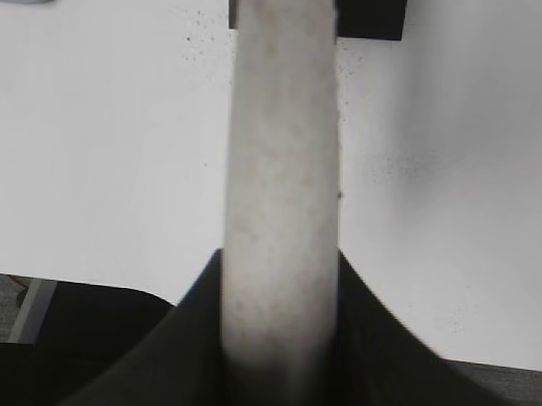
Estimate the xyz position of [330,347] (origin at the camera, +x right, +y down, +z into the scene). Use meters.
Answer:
(0.010, 0.025, 0.088)

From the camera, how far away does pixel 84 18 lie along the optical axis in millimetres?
244

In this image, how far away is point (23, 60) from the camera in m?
0.258

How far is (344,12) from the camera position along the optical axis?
8.77 inches

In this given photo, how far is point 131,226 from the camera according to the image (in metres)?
0.298

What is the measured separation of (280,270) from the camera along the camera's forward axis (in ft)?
0.271

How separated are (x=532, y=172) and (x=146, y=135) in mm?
198

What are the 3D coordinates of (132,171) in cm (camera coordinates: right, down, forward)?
(-7.6, -1.7, 28.1)

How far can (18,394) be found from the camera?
47.7cm

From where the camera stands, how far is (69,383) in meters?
0.483

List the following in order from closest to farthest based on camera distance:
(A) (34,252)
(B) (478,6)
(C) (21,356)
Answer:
(B) (478,6) → (A) (34,252) → (C) (21,356)

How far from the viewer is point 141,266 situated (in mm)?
311

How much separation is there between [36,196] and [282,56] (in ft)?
0.831

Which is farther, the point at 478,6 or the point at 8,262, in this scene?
the point at 8,262

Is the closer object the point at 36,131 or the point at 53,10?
the point at 53,10

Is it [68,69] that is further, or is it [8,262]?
[8,262]

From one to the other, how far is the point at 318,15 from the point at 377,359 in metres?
0.056

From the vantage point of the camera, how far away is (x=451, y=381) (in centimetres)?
6.8

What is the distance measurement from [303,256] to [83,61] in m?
0.212

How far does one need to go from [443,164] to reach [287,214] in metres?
0.194

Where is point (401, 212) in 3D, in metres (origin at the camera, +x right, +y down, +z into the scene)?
(0.070, 0.005, 0.273)

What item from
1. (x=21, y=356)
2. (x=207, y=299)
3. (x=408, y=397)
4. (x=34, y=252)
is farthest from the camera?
(x=21, y=356)

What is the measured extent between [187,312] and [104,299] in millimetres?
456
